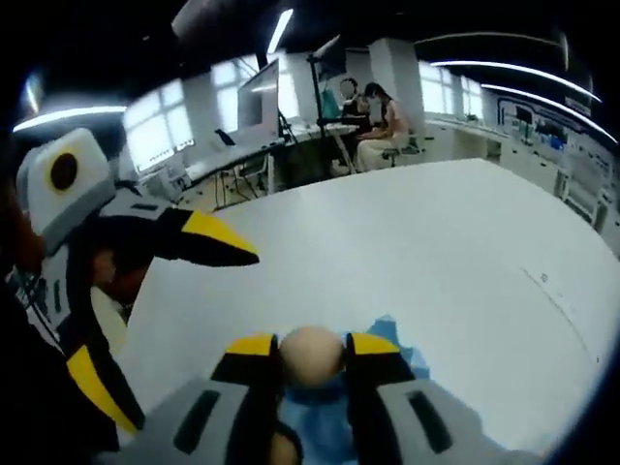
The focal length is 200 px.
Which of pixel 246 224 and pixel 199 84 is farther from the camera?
pixel 199 84

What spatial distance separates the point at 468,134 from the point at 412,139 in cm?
130.1

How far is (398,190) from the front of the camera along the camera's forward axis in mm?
404

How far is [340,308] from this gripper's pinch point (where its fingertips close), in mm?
70

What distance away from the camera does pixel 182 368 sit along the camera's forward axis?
145mm

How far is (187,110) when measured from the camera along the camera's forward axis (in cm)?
284.3

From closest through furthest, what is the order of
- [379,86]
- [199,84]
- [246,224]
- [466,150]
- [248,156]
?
[246,224] → [248,156] → [379,86] → [466,150] → [199,84]

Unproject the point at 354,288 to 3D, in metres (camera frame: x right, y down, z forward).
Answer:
(0.045, 0.053, 0.213)

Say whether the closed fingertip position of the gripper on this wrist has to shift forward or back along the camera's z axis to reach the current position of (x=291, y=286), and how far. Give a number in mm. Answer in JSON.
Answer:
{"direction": "forward", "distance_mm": 102}

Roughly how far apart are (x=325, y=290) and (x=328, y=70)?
64.23 inches

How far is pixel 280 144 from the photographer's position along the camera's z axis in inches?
19.39

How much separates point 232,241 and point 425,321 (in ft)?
0.586

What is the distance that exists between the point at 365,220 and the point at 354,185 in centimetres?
16.3

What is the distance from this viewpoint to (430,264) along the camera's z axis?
219 millimetres

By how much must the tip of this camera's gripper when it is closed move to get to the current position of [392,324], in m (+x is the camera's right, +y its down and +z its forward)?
(0.050, 0.009, 0.011)

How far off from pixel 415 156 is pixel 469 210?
187.8 centimetres

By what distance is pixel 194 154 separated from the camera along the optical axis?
10.959ft

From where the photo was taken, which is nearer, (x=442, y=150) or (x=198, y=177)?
(x=198, y=177)

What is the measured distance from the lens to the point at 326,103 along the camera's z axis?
1315mm

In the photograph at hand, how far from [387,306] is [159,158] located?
470.3 cm

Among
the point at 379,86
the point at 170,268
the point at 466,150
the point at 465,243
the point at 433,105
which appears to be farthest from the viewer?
the point at 433,105

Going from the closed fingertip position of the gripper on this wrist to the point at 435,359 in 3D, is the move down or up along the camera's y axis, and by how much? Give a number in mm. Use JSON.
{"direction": "down", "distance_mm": 47}

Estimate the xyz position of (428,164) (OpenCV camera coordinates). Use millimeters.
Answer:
(377, -245, 550)

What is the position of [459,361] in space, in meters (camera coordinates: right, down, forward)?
(0.127, 0.106, 0.117)

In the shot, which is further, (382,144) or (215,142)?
(215,142)

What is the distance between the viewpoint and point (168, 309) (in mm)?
213

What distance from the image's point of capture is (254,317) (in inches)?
7.78
